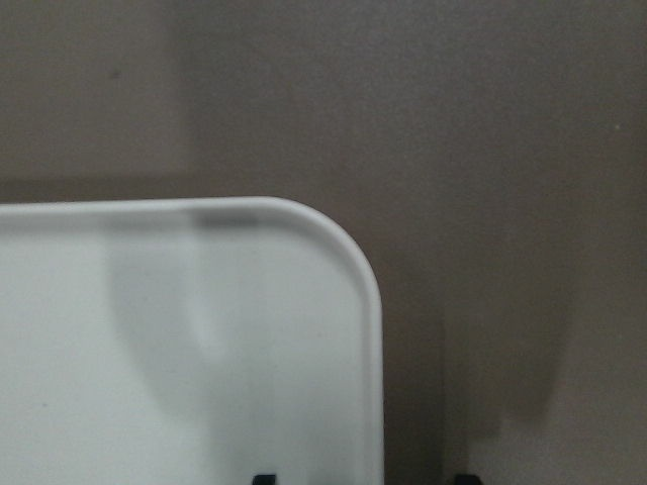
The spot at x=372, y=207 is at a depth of fourteen centimetres.
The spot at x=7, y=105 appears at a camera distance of fifteen centimetres.
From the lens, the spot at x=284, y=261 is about fifteen centimetres away.
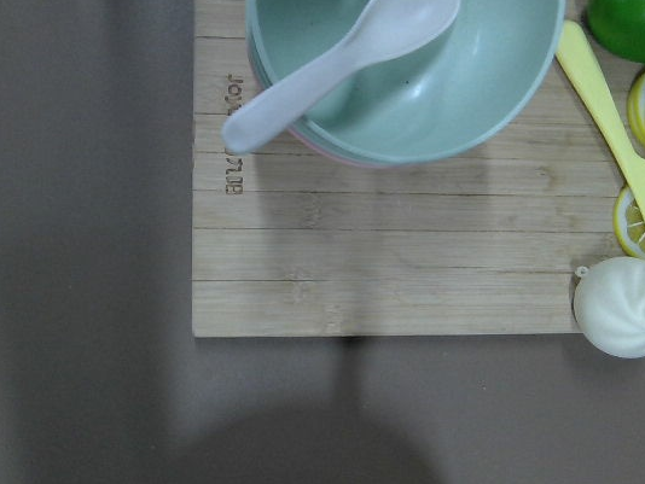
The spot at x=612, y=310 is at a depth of thirty-two centimetres.
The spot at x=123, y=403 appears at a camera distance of thirty-three centimetres.
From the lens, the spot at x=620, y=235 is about thirty-five centimetres away.
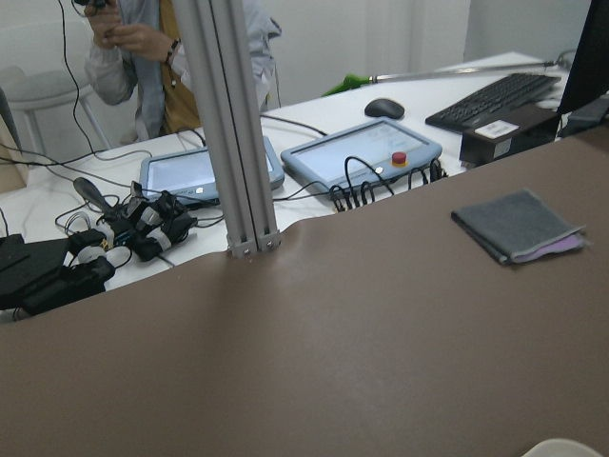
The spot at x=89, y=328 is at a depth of fifty-one centimetres.
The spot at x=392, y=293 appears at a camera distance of fifty-one centimetres.
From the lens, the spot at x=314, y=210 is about eighty-four centimetres away.
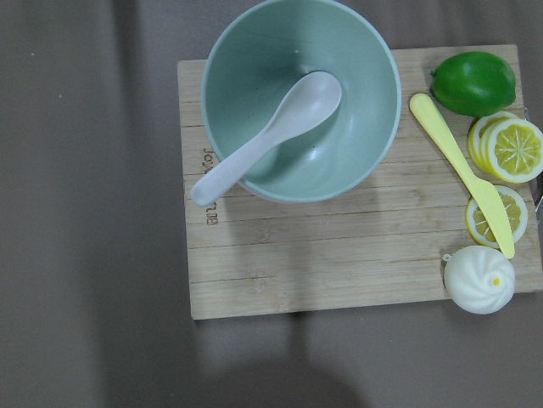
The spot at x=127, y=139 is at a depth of thirty-seven centimetres.
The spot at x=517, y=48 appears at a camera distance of thirty-nine centimetres.
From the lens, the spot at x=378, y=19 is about thirty-nine centimetres away.
